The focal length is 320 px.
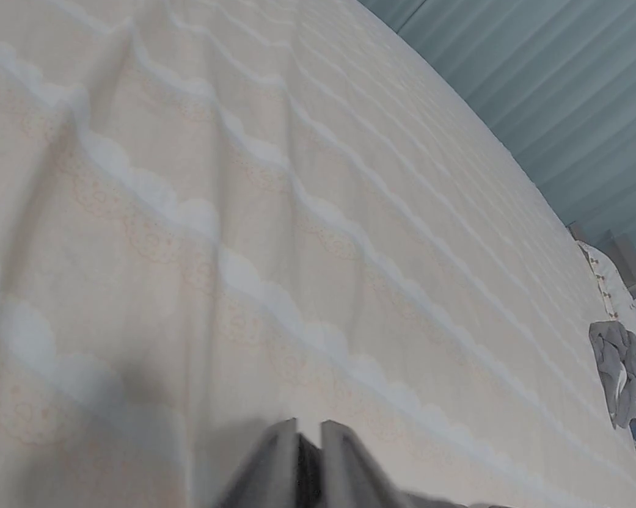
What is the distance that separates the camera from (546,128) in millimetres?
1204

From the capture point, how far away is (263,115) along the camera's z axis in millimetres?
202

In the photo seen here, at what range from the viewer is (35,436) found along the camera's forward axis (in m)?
0.06

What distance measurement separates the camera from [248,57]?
240mm

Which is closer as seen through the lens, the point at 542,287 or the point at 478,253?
the point at 478,253

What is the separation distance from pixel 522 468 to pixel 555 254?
0.61 m

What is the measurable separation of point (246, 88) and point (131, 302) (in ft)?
0.57

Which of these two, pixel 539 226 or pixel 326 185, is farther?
pixel 539 226

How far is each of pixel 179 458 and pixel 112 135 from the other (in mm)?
140

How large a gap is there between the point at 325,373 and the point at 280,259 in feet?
0.19

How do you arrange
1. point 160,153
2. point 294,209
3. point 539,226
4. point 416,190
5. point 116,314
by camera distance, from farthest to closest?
point 539,226 → point 416,190 → point 294,209 → point 160,153 → point 116,314

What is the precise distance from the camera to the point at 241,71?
220 mm

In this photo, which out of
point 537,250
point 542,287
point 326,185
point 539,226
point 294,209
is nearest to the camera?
point 294,209

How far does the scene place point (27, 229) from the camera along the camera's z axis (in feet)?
0.28

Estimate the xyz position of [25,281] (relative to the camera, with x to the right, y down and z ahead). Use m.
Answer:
(-0.097, 0.008, 0.081)

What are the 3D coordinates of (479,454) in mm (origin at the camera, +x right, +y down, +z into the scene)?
(108, 130, 172)

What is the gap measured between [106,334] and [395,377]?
0.455 feet

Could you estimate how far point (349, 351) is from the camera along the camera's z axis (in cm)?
15.1

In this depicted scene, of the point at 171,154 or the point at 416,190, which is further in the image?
the point at 416,190

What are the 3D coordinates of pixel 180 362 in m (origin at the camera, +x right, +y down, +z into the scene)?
(-0.048, 0.038, 0.102)

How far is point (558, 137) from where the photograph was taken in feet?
3.96

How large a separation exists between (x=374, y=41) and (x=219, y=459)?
0.73m

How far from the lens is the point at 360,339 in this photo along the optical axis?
0.16 meters
